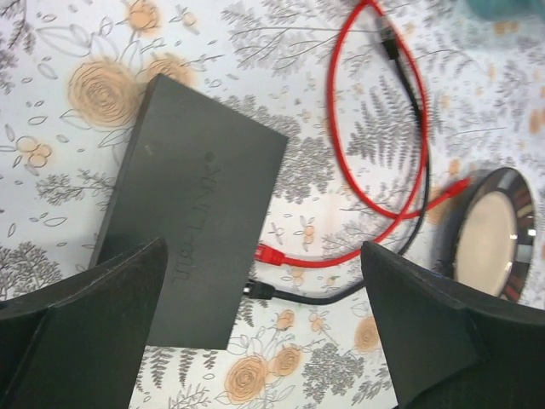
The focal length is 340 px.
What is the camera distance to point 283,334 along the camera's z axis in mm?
292

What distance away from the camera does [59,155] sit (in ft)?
0.627

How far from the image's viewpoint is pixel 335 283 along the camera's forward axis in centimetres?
32.0

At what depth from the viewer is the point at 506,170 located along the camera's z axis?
16.87 inches

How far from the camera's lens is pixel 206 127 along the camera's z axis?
21.0 centimetres

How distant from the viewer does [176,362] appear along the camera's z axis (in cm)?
24.2

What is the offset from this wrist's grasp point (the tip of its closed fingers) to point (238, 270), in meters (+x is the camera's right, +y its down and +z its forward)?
(-0.018, 0.026, 0.083)

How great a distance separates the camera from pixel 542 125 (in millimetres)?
536

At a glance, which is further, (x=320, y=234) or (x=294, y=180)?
(x=320, y=234)

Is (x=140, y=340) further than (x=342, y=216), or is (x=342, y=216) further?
(x=342, y=216)

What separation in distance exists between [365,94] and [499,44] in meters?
0.271

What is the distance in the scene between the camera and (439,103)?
1.251ft

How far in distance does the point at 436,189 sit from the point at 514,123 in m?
0.213

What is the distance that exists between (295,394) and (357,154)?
23.1 cm

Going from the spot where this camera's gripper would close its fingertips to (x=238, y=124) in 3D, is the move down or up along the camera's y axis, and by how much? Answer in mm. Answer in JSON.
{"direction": "up", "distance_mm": 73}

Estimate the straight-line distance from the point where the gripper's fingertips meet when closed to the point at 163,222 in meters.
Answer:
0.080

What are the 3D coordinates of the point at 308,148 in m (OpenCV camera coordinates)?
(0.037, -0.050, 0.286)

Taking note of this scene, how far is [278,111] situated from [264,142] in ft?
0.155

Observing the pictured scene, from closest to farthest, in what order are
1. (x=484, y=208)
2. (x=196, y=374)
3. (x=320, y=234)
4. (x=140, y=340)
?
(x=140, y=340) → (x=196, y=374) → (x=320, y=234) → (x=484, y=208)

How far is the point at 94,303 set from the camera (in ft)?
0.291

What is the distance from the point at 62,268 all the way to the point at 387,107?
1.018 feet

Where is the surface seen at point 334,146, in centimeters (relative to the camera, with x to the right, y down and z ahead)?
(6.2, -5.5, 30.1)

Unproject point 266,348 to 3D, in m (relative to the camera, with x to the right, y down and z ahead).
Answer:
(0.001, 0.120, 0.284)

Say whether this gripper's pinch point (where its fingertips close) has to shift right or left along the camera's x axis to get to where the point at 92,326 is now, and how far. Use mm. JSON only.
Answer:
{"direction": "left", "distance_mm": 44}

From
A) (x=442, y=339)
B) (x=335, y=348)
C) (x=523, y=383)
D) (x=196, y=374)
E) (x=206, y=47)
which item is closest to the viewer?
(x=523, y=383)

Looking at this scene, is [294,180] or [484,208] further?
[484,208]

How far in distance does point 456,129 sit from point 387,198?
5.79 inches
